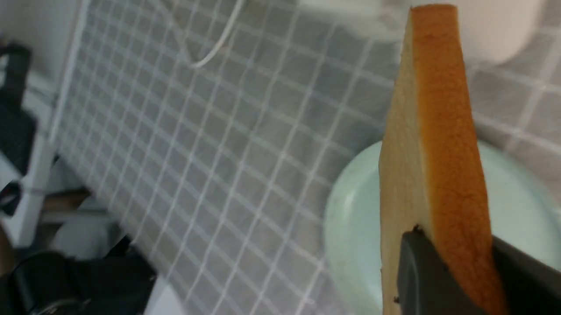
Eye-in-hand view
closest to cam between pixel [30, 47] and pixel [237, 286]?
pixel [237, 286]
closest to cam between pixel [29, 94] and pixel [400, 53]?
pixel [400, 53]
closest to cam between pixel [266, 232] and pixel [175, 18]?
pixel [266, 232]
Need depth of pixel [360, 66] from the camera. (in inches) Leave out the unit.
15.3
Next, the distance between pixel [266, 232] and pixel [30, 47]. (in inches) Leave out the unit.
38.1
